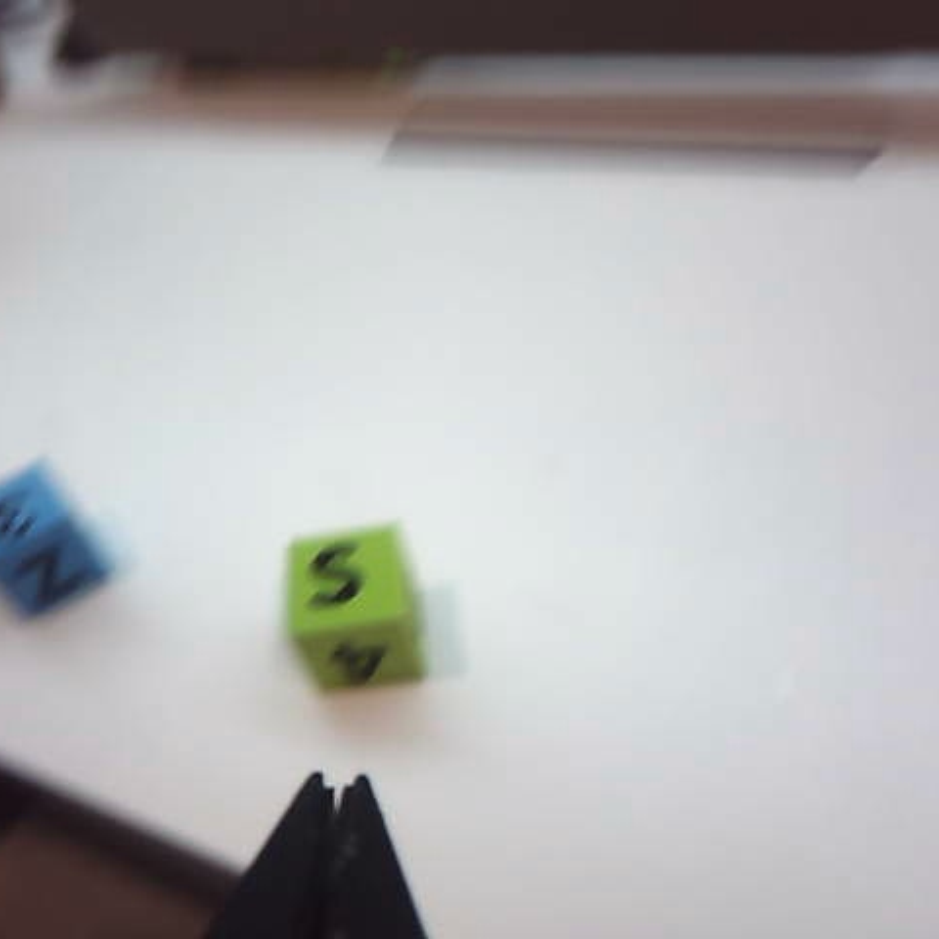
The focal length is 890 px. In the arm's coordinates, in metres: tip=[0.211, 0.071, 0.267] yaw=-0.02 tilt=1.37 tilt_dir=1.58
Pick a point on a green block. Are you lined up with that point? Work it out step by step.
Green block: at (355, 625)
Where the gripper would land, going straight down: below the image
Offset right in the image ≈ -0.054 m
Offset up in the image ≈ 0.176 m
Image right, in the arm's axes = (cos(yaw), sin(yaw)) = (cos(-0.02), sin(-0.02)) = (1.000, -0.020)
Image up, in the arm's axes = (-sin(yaw), cos(yaw)) = (0.020, 1.000)
Move = offset right * image right + offset up * image up = -0.054 * (1.000, -0.020) + 0.176 * (0.020, 1.000) = (-0.050, 0.177) m
Target = tip + move = (0.211, 0.071) + (-0.050, 0.177) = (0.161, 0.248) m
Distance to move = sqrt((-0.050)^2 + 0.177^2) = 0.184 m
Lined up (within 0.02 m)? 0.184 >= 0.02, so no
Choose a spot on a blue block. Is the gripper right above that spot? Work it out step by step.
Blue block: at (24, 536)
Where the gripper would land, going straight down: below the image
Offset right in the image ≈ -0.222 m
Offset up in the image ≈ 0.244 m
Image right, in the arm's axes = (cos(yaw), sin(yaw)) = (cos(-0.02), sin(-0.02)) = (1.000, -0.020)
Image up, in the arm's axes = (-sin(yaw), cos(yaw)) = (0.020, 1.000)
Move = offset right * image right + offset up * image up = -0.222 * (1.000, -0.020) + 0.244 * (0.020, 1.000) = (-0.217, 0.248) m
Target = tip + move = (0.211, 0.071) + (-0.217, 0.248) = (-0.006, 0.319) m
Distance to move = sqrt((-0.217)^2 + 0.248^2) = 0.330 m
Lined up (within 0.02 m)? 0.330 >= 0.02, so no
